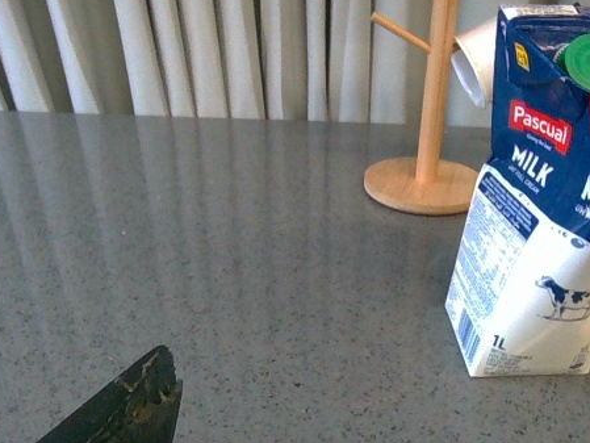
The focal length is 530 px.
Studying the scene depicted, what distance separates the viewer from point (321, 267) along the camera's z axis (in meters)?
0.41

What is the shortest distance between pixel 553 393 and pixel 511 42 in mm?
192

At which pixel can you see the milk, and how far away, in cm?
[538,216], 25.3 cm

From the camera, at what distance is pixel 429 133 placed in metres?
0.50

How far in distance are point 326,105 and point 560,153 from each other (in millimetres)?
532

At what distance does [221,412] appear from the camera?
279mm

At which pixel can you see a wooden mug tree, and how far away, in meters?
[435,78], 0.473 meters

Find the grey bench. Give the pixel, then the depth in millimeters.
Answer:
(181, 260), 420 millimeters

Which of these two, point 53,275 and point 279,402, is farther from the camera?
point 53,275

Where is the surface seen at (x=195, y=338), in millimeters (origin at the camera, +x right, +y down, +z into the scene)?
(-63, 74, 336)

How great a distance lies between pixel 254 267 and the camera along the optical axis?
0.41m

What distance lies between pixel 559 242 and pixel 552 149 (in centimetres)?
4.4

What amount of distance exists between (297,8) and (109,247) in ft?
1.37

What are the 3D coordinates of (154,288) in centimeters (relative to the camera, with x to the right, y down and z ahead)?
(-10.1, 4.9, 38.7)

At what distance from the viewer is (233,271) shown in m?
0.41

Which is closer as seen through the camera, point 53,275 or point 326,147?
point 53,275

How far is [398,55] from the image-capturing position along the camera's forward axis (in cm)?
69.1

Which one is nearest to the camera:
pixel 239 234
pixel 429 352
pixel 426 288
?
pixel 429 352

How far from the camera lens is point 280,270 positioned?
40.7 centimetres

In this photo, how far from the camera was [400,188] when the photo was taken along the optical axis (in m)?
0.52
